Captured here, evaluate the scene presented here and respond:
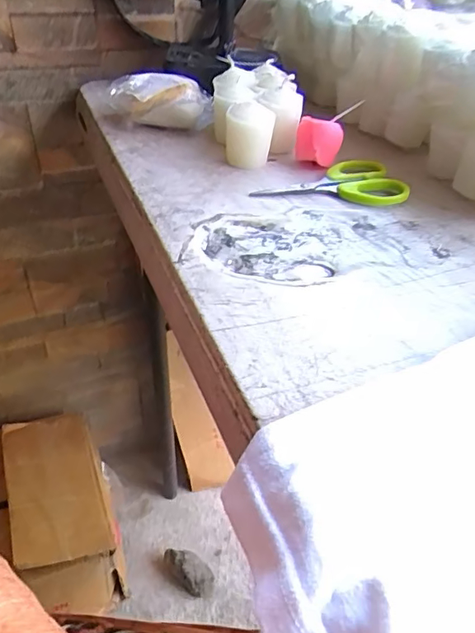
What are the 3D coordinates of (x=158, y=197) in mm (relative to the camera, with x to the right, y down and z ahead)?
(-58, -87, 362)

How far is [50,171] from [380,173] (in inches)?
17.12

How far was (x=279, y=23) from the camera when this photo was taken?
574 mm

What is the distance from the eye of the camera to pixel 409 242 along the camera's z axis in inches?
13.20

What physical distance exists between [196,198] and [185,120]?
12.2cm

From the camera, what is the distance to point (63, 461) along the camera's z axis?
79.0cm

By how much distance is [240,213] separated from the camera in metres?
0.35

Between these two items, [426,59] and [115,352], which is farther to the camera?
[115,352]

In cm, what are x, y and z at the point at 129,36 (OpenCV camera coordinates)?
(-12.7, -32.8, 57.9)

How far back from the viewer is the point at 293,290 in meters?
0.28

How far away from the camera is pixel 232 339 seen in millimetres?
255

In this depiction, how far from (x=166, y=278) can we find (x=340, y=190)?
15.5 cm

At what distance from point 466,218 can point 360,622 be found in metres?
0.30

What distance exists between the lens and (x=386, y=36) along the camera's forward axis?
0.40 metres

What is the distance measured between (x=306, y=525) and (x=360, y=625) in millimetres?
36

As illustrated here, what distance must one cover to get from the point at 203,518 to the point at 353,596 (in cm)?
86.1

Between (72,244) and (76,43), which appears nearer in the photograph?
(76,43)

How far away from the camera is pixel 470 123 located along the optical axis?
1.212 feet

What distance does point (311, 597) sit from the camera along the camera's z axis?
163 millimetres

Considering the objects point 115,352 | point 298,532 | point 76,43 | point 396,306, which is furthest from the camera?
point 115,352

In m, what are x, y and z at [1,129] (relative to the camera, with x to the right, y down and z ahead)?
(-0.279, -0.220, 0.584)

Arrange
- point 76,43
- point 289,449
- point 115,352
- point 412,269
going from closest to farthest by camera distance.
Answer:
point 289,449
point 412,269
point 76,43
point 115,352

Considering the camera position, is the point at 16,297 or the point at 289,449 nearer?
the point at 289,449
